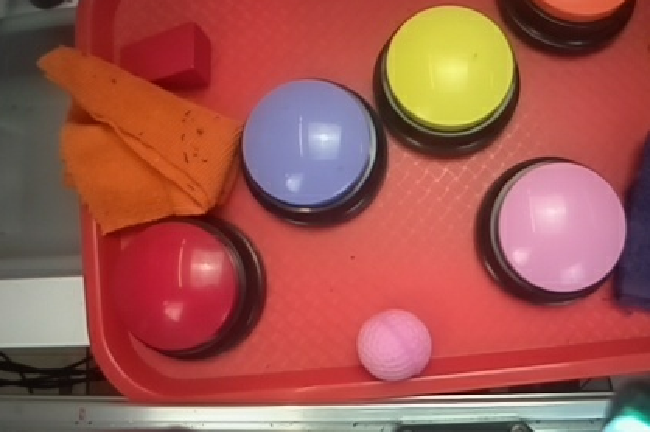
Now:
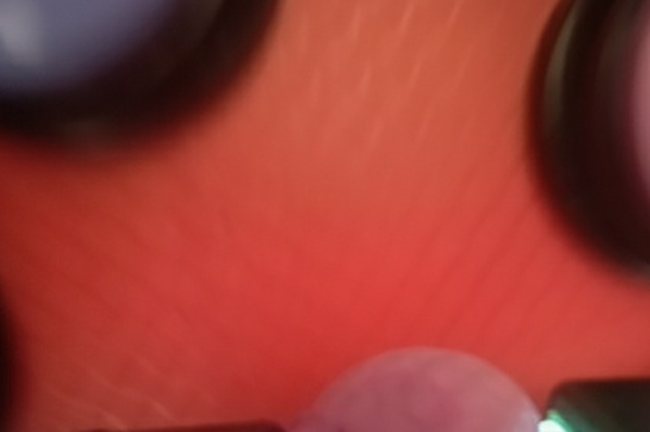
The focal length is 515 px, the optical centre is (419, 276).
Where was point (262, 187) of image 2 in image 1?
[366, 248]
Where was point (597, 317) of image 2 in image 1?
[496, 319]
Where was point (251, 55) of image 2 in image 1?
[369, 201]
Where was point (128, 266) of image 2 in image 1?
[313, 270]
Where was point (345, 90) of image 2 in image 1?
[401, 217]
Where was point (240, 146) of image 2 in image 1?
[360, 233]
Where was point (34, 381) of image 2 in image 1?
[270, 307]
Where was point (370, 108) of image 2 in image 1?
[409, 224]
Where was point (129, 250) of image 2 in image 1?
[315, 264]
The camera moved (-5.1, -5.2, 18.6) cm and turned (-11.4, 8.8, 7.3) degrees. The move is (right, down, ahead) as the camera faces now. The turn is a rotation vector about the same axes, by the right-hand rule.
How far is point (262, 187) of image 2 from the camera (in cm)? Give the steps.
Same point in image 1: (366, 248)
Lens distortion: small
Corrected for the turn = (366, 248) rotated by (11.4, -8.8, -7.3) degrees = (271, 153)
Disparity in y = 153 − 187 = -34 px
Pixels from centre = 153 − 276 = -123 px
Depth = (focal length × move down − pixels from centre × move ahead) ÷ disparity = (515 × (-5.2) − (-123) × 18.6) ÷ (-34) = (-2678 − (-2287.8)) ÷ (-34) = -390.2 ÷ (-34) = 11.5 cm
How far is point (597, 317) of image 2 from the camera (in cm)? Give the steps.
Same point in image 1: (496, 319)
Lens distortion: small
Corrected for the turn = (496, 319) rotated by (11.4, -8.8, -7.3) degrees = (415, 211)
Disparity in x = 415 − 597 = -182 px
Pixels from centre = 415 − 419 = -4 px
Depth = (focal length × move right − pixels from centre × move ahead) ÷ disparity = (515 × (-5.1) − (-4) × 18.6) ÷ (-182) = (-2626.5 − (-74.4)) ÷ (-182) = -2552.1 ÷ (-182) = 14.0 cm
